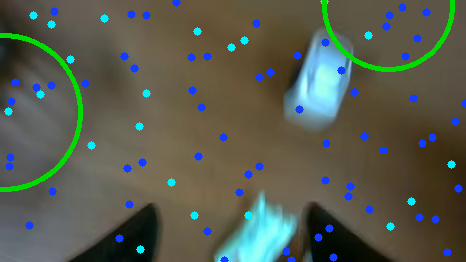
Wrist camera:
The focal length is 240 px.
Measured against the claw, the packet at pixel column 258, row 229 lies right.
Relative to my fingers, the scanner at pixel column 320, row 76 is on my right.
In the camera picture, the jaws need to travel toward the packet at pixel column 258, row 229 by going down.
